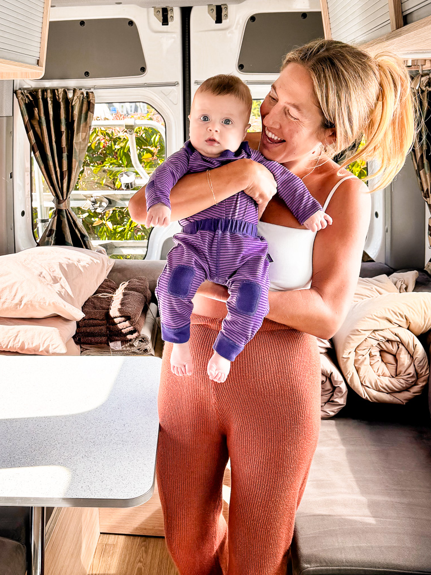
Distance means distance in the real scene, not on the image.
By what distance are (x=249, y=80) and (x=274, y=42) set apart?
11.1 inches

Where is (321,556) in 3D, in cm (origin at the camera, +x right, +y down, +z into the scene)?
(30, 75, 139)

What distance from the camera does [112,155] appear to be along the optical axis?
369 cm

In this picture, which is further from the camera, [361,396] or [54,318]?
[54,318]

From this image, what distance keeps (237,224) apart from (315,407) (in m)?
0.48

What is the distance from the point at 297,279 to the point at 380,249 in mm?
2464

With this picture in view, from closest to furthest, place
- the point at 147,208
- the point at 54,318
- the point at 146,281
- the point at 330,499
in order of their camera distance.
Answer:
the point at 147,208 < the point at 330,499 < the point at 54,318 < the point at 146,281

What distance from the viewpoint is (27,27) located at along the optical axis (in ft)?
6.76

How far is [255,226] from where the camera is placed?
1210mm

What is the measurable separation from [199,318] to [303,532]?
2.51 ft

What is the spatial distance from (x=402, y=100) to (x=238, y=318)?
674 mm

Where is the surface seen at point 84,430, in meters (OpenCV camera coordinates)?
(-0.32, 0.35, 1.25)

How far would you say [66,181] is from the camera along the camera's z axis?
362cm

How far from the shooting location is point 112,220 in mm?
3805

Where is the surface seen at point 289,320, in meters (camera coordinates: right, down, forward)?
(0.17, 0.07, 1.14)

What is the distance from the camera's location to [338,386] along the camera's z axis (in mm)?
2206

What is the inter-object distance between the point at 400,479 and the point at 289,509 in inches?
26.9

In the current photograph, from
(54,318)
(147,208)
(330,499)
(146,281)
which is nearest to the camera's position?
(147,208)

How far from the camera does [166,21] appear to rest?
341cm

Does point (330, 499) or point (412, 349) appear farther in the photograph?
point (412, 349)

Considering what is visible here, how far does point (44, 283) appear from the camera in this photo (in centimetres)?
267

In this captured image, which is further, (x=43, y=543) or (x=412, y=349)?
(x=412, y=349)

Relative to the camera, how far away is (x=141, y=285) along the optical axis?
10.4ft
